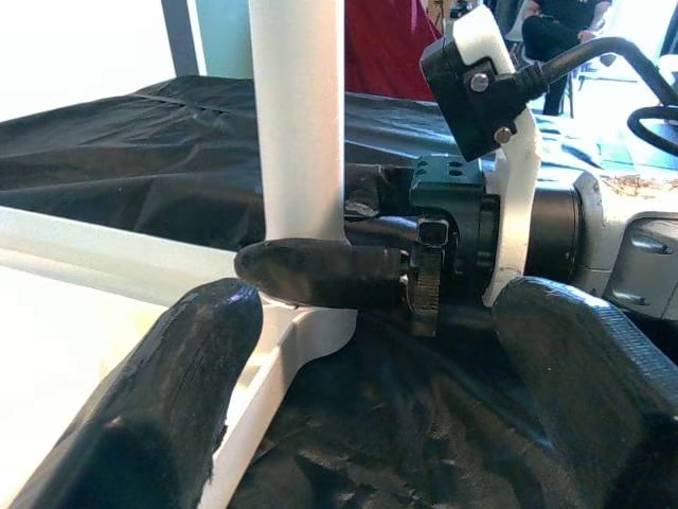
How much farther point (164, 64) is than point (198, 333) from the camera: 66 centimeters.
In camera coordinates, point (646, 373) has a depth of 6 centimeters.
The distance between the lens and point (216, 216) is 30 centimeters.
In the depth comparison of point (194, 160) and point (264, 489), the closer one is point (264, 489).
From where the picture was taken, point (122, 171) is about 40 centimeters away.
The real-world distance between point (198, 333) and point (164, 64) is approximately 80 centimeters.
